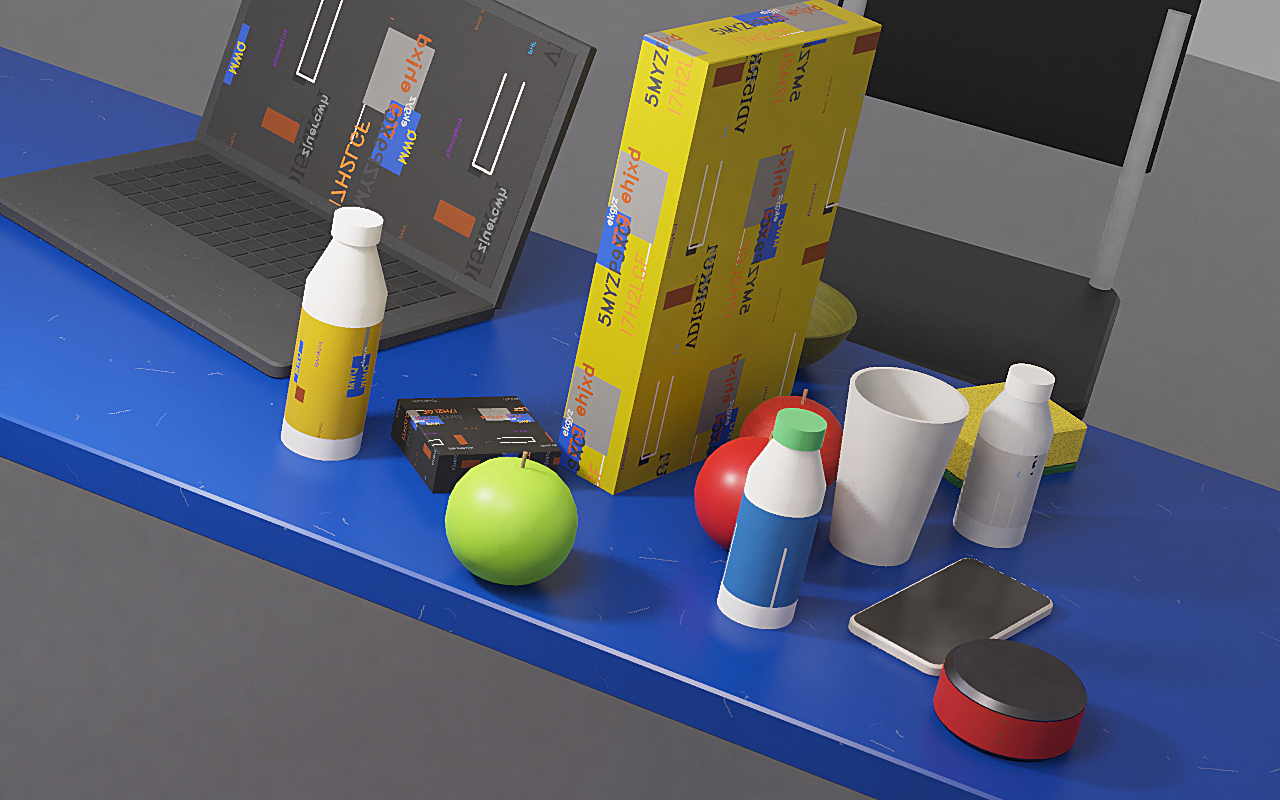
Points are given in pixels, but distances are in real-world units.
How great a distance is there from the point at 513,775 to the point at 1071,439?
131.9 cm

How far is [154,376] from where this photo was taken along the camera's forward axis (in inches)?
73.74

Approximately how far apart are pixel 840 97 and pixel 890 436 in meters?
0.230

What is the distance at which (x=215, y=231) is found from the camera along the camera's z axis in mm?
2068

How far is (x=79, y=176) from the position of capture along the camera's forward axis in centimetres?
210.9

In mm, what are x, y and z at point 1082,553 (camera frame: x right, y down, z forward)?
(292, 101, 1911)

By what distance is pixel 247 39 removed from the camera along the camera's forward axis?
2188 mm

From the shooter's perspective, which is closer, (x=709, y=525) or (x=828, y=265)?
(x=709, y=525)

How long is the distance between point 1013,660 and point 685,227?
33.4 centimetres

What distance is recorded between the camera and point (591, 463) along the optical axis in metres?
1.856

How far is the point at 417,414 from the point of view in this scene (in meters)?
1.836

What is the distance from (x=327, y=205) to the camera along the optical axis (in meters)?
2.141

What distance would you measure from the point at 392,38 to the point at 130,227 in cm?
23.7

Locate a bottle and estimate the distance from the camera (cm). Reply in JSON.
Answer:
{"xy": [776, 524], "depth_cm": 170.4}

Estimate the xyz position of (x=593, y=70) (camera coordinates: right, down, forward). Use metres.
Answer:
(-0.086, -0.608, 5.348)

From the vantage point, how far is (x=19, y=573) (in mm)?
3362

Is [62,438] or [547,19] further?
[547,19]

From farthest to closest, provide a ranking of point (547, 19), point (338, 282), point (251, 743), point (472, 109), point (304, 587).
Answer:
point (547, 19) → point (304, 587) → point (251, 743) → point (472, 109) → point (338, 282)
